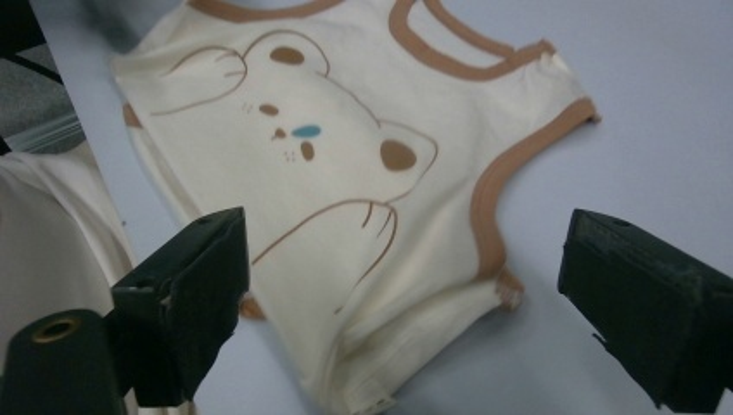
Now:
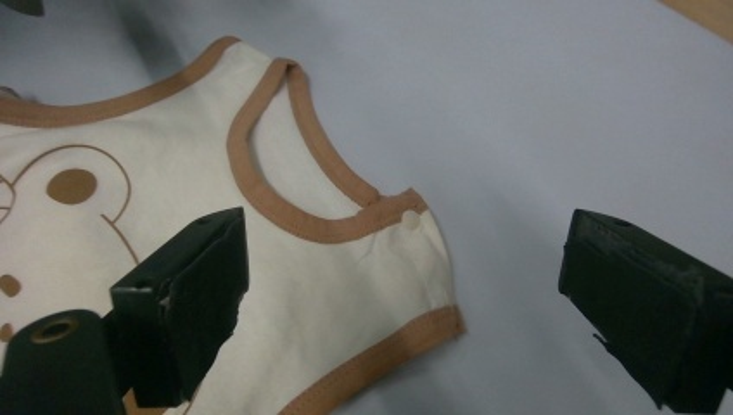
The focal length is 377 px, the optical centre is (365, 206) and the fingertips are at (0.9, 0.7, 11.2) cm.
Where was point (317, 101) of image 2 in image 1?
[446, 3]
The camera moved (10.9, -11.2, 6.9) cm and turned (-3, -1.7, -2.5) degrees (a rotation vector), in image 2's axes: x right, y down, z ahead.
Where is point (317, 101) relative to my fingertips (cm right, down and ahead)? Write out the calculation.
In image 1: (446, 3)
Lens distortion: small
Corrected for the turn = (446, 3) rotated by (3, 1.7, 2.5) degrees = (470, -21)
Disparity in x = 470 - 317 = 153 px
Pixels from centre = 470 - 365 = 105 px
Depth = (focal length · move right - pixels from centre · move ahead) / disparity = (377 · 10.9 - 105 · 6.9) / 153 = (4109.3 - 724.5) / 153 = 3384.8 / 153 = 22.1 cm
Right of the camera = (x - centre x) · depth / focal length = (317 - 365) · 22.1 / 377 = -2.8 cm
Down from the camera = (y - centre y) · depth / focal length = (101 - 206) · 22.1 / 377 = -6.2 cm
From the fingertips = (right, down, depth) - fingertips = (-2.8, -6.2, 22.1) - (0.9, 0.7, 11.2) = (-3.7, -6.9, 10.9) cm
Would the fingertips close on that exact spot? no
